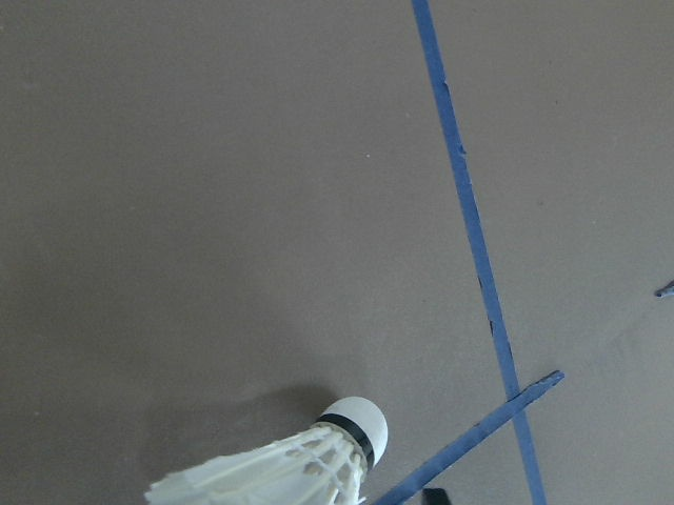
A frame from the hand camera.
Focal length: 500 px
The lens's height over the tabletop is 17.7 centimetres.
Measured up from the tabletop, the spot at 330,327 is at 0.0 centimetres.
